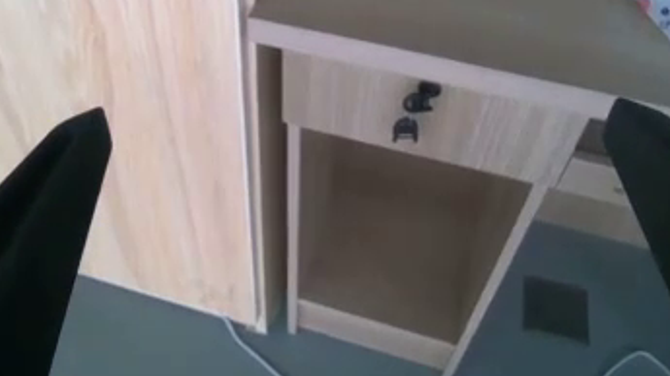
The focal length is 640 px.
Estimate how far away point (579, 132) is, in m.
0.550
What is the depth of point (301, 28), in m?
0.542
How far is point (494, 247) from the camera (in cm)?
79.1
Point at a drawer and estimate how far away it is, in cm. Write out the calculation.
Position in the image: (509, 138)
Endpoints: (285, 86), (571, 151)
Size in the image = sqrt((571 - 285)^2 + (151 - 86)^2) = 293 px
Physical size: about 26.5 cm
Distance from the camera = focal length * physical size / size in the image = 640 * 26.5 / 293 = 57.9 cm
